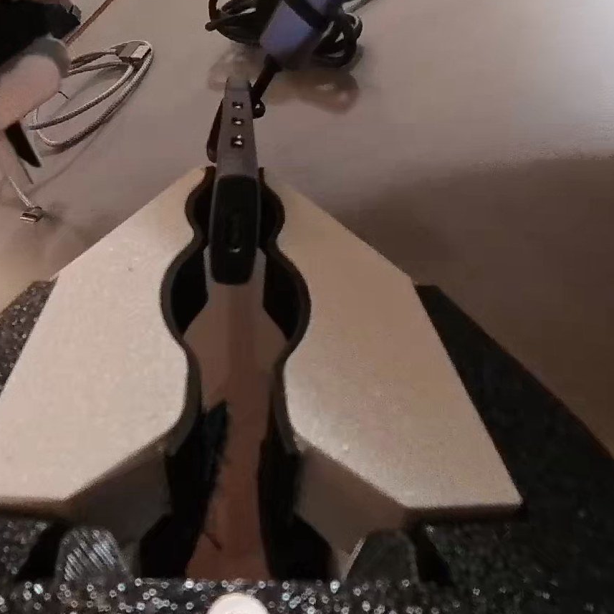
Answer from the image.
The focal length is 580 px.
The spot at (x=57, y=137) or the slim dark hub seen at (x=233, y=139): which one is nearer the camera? the slim dark hub seen at (x=233, y=139)
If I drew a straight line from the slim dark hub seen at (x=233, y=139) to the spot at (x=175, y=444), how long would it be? around 7.7 centimeters
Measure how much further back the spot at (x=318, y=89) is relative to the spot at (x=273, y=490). around 9.2 centimeters
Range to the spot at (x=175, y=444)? around 7.2 centimeters
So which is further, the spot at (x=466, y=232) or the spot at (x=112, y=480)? the spot at (x=466, y=232)
